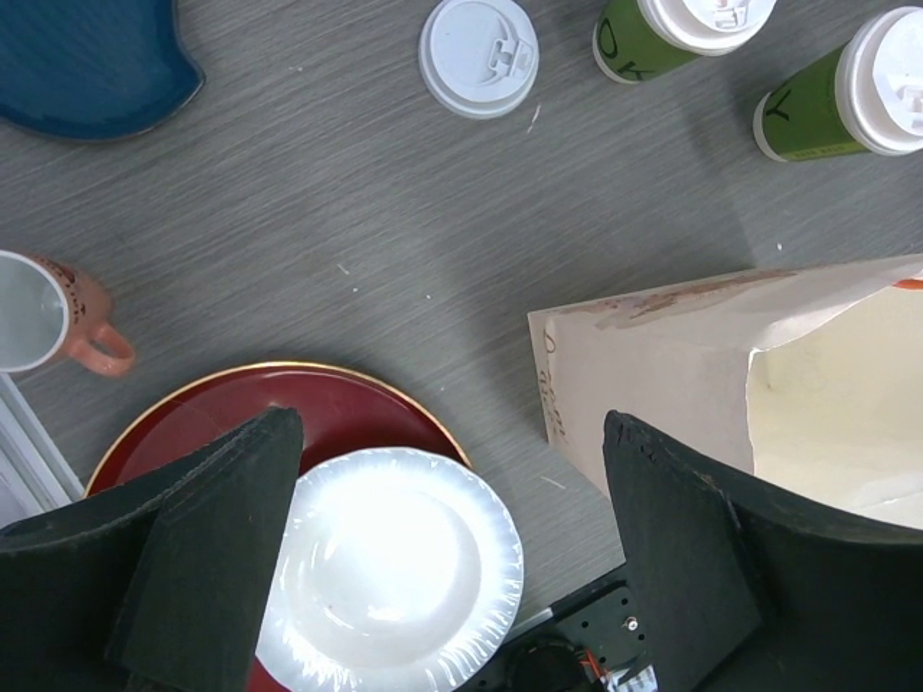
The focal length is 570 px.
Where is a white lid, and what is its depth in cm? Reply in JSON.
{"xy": [479, 43], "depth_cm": 40.6}
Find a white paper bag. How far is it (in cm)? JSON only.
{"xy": [783, 374], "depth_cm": 48.0}
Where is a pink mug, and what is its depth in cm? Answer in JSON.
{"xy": [39, 325], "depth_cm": 37.2}
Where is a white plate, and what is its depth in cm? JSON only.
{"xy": [395, 594], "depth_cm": 44.3}
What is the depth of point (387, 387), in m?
0.41
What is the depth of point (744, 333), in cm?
20.8
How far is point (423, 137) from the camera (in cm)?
42.2
